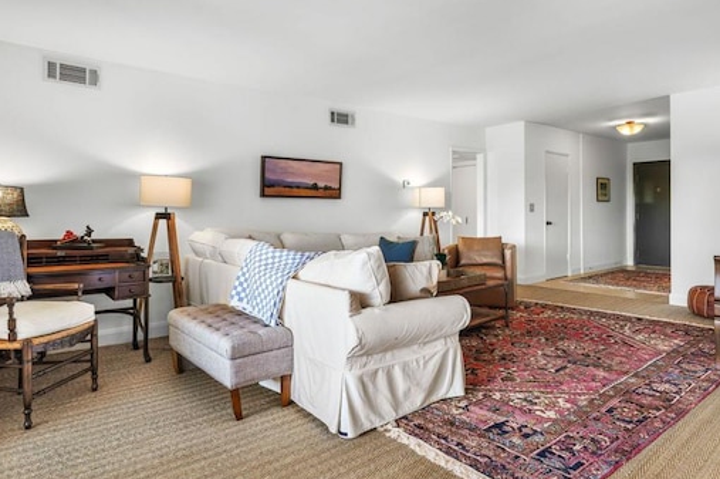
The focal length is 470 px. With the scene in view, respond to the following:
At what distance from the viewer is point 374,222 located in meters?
5.81

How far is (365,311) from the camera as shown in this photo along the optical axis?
2.23 meters

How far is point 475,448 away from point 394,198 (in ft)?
13.6

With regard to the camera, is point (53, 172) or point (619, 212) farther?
point (619, 212)

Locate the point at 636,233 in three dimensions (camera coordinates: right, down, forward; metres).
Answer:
(5.09, -0.11, 8.47)

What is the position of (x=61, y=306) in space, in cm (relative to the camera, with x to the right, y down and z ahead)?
(-167, 37, 271)

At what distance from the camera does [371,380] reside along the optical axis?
7.46 ft

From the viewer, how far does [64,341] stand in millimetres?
2673

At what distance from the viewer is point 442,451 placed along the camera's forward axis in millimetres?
2061

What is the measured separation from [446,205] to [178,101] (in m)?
3.72

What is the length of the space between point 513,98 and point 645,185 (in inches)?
187

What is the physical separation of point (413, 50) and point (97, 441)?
320cm

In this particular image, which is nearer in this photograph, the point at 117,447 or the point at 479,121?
the point at 117,447

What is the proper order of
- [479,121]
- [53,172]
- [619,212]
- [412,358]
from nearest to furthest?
[412,358] → [53,172] → [479,121] → [619,212]

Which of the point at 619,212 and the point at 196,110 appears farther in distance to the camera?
the point at 619,212

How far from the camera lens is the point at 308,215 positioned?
17.2 feet

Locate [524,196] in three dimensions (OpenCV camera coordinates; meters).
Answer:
(2.33, -0.61, 6.54)

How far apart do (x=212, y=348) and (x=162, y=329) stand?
2.09m

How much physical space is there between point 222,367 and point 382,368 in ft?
2.67

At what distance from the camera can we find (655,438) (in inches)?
85.0

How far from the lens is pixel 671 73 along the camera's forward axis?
13.5ft

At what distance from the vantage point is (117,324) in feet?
13.3

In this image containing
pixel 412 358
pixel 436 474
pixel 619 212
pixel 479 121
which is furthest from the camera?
pixel 619 212
